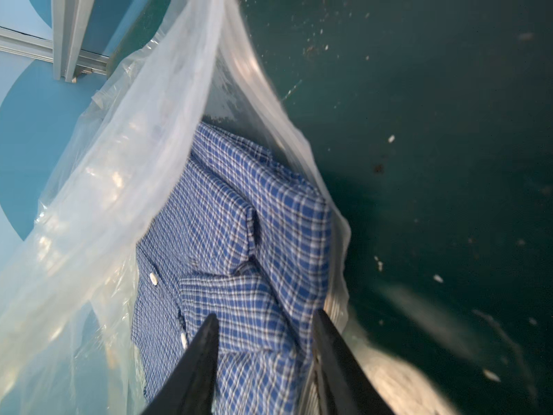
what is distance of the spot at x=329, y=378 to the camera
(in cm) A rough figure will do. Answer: 8
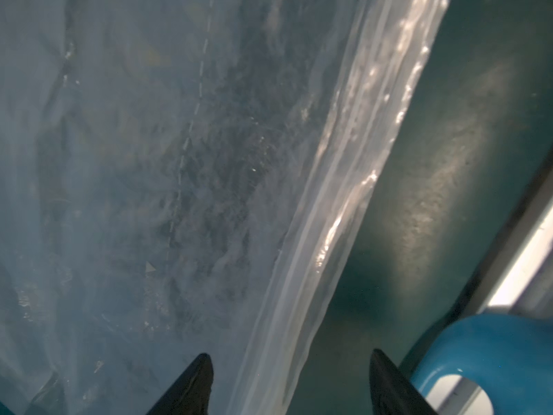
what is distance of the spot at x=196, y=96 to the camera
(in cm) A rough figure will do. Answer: 12
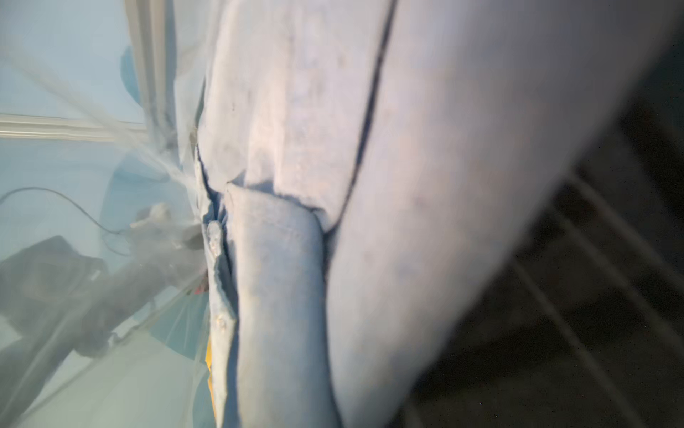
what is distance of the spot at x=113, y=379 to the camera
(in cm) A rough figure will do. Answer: 52
